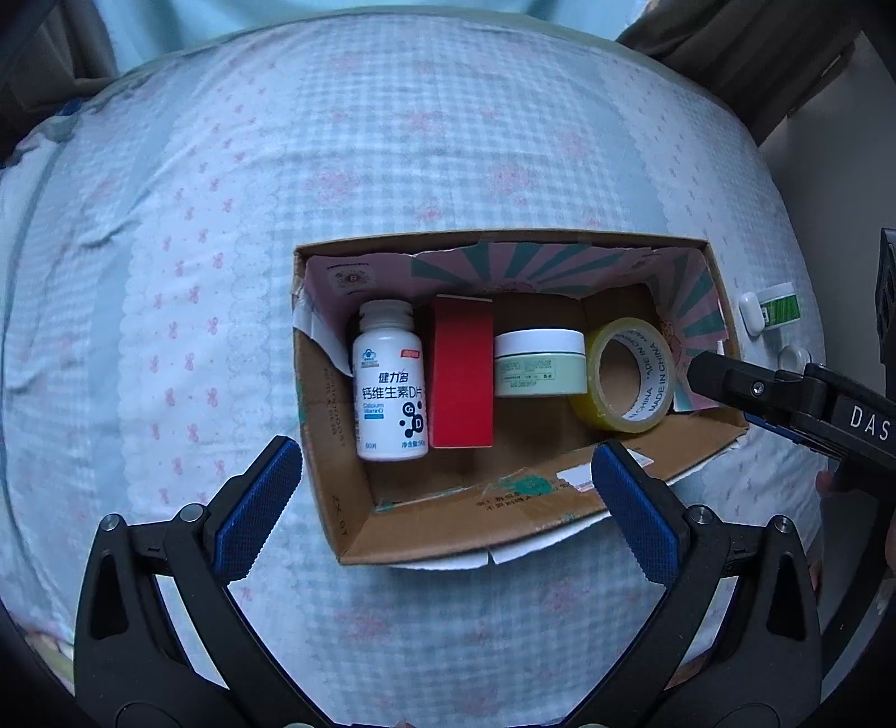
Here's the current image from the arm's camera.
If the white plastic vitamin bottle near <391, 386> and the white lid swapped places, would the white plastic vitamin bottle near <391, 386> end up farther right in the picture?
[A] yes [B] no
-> [A] yes
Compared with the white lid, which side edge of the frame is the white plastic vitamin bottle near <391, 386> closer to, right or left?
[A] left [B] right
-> [A] left
